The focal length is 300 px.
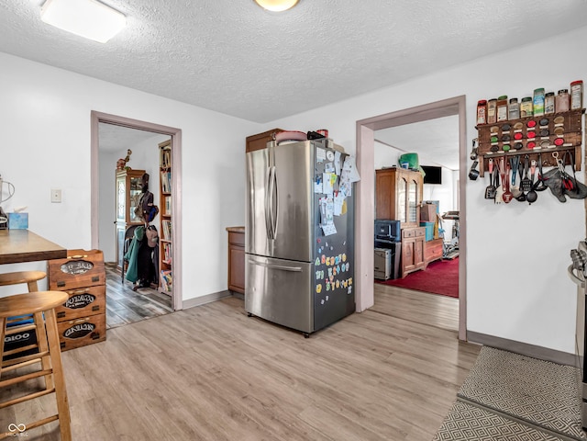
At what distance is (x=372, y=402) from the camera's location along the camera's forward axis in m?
1.85

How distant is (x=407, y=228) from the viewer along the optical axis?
216 inches

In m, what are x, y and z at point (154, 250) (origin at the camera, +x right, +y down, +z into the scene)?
(-2.12, 0.45, 4.54)

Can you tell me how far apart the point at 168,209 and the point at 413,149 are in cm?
490

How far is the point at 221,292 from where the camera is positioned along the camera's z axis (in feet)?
13.1

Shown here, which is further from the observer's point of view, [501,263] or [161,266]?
[161,266]

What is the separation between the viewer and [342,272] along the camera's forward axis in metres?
3.17

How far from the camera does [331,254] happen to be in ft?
9.82

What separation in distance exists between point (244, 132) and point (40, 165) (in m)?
2.39

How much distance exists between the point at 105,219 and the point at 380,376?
646 centimetres

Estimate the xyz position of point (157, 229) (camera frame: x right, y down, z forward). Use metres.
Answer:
(-2.12, 0.14, 4.63)

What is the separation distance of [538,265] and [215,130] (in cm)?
368

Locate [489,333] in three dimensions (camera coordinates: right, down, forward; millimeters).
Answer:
(1677, 962, 2551)

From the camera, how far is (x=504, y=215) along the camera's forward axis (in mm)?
2459

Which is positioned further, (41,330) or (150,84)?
(150,84)

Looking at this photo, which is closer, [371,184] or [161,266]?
[371,184]

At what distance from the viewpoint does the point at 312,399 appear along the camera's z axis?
6.21 ft

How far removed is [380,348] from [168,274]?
297 centimetres

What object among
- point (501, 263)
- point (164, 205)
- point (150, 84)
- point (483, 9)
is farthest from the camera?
point (164, 205)

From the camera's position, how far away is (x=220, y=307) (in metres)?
3.66

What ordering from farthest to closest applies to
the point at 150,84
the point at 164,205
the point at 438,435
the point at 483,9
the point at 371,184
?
the point at 164,205
the point at 371,184
the point at 150,84
the point at 483,9
the point at 438,435

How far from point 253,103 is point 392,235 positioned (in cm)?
320

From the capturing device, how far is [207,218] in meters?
3.85
